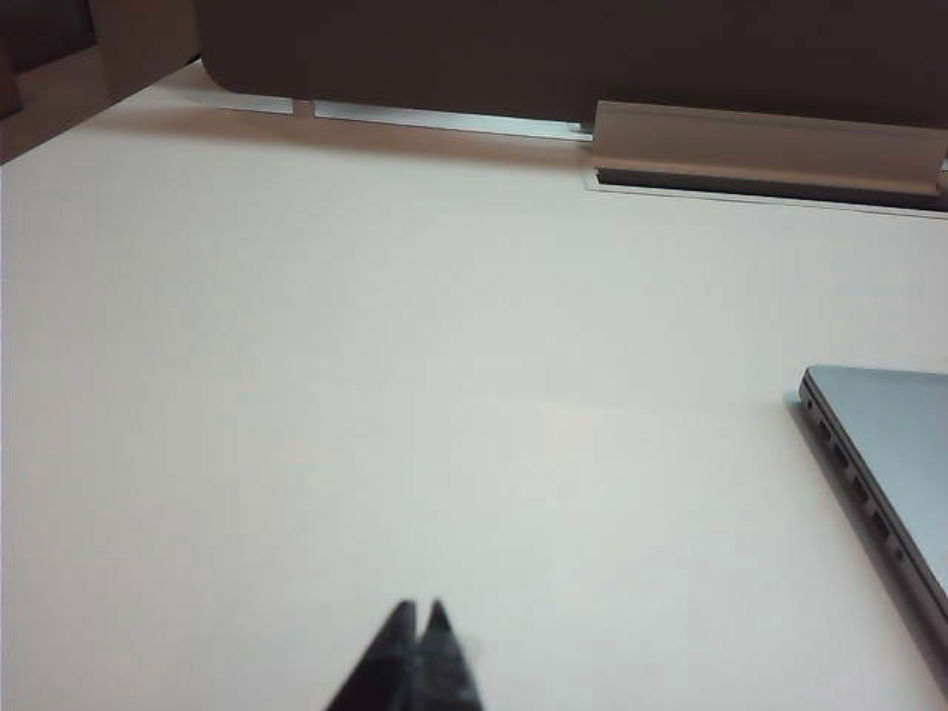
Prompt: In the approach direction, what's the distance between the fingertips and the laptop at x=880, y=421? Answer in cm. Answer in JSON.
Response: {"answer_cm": 21.4}

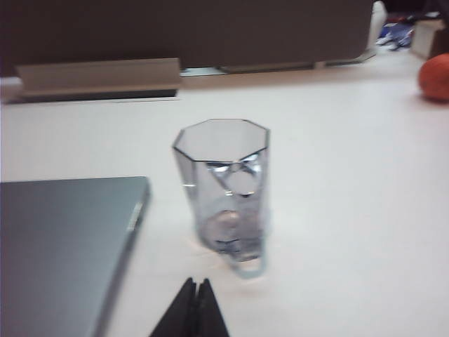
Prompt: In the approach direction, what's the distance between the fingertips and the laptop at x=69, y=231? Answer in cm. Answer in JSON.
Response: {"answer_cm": 16.1}

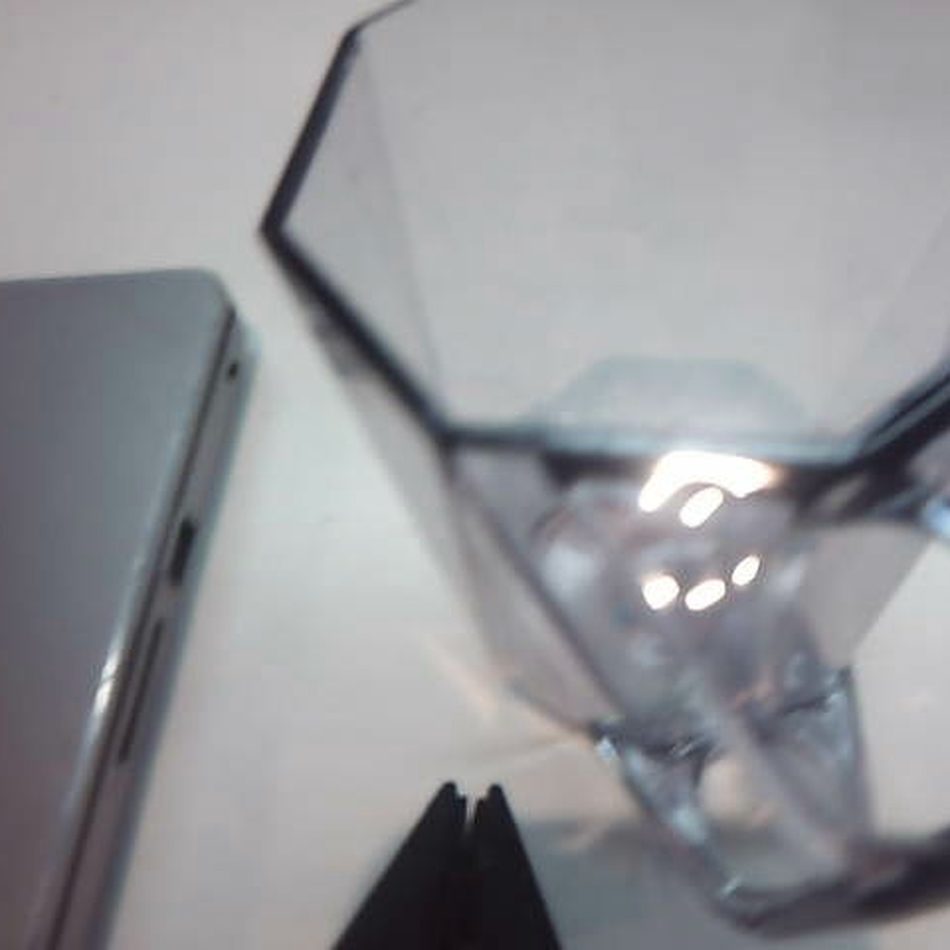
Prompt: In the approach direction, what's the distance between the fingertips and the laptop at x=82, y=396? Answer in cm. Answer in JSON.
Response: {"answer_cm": 10.3}

